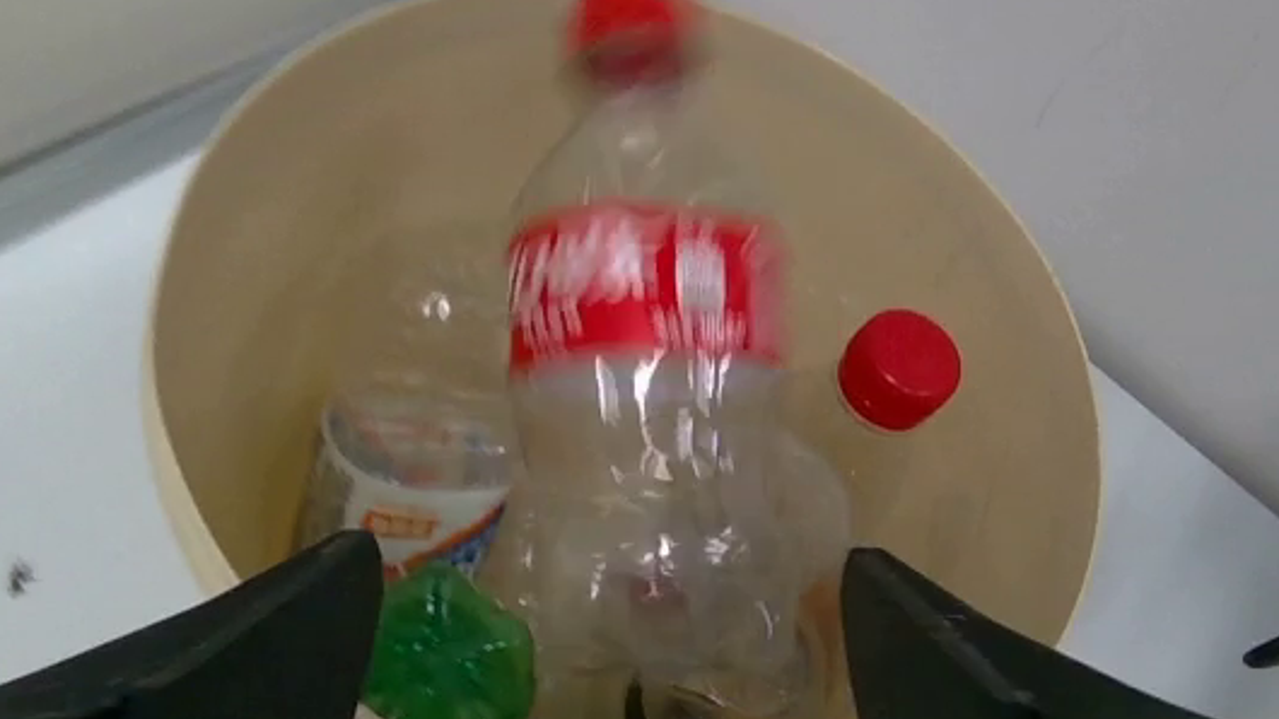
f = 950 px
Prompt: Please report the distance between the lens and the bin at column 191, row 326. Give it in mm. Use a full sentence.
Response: The depth of the bin at column 191, row 326 is 220 mm.

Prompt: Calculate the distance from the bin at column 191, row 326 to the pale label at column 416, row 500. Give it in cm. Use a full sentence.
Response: The distance from the bin at column 191, row 326 to the pale label at column 416, row 500 is 11.0 cm.

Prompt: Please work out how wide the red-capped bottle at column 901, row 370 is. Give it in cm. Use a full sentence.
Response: The physical width of the red-capped bottle at column 901, row 370 comes out to 3.5 cm.

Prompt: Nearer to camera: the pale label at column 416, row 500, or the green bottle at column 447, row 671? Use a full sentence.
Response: Weighing the pale label at column 416, row 500 against the green bottle at column 447, row 671 for camera distance, the nearer is the green bottle.

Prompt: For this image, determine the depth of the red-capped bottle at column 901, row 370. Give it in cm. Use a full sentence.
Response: The range from the camera to the red-capped bottle at column 901, row 370 is 25.9 cm.

